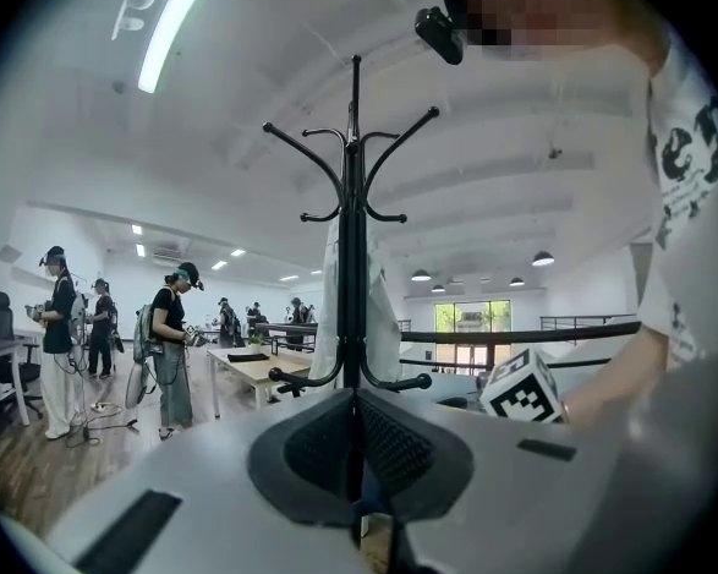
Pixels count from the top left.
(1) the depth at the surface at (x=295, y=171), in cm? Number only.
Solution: 271.0
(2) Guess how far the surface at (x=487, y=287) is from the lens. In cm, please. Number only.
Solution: 546.6
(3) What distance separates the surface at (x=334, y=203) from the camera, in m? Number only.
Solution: 3.718
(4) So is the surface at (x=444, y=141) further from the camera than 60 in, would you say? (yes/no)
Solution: yes
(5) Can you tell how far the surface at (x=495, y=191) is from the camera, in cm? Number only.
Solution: 307.9
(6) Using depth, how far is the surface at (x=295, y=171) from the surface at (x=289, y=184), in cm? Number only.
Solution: 33.6
